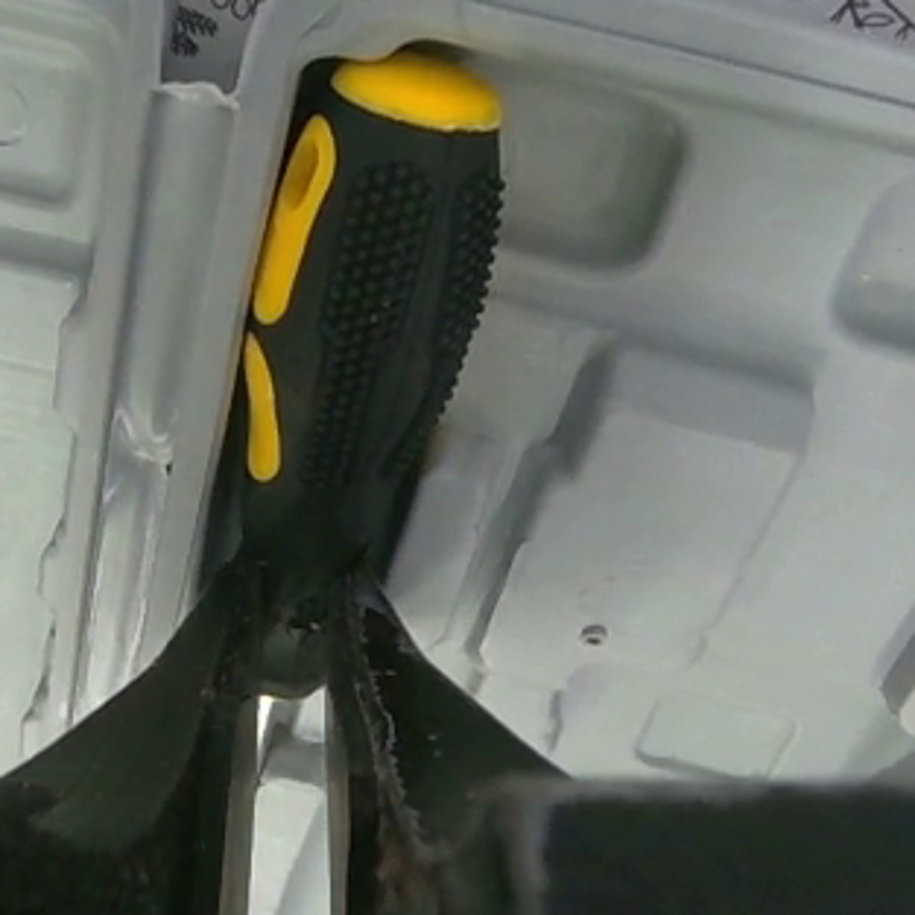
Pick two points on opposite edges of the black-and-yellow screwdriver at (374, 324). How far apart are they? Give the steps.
Real size ≈ 2.3 cm
Edges: (254, 298), (465, 345)
Apparent size = √((465 - 254)² + (345 - 298)²) = 216 px
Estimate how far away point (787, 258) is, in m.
0.115
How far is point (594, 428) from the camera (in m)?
0.127
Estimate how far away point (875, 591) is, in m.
0.134
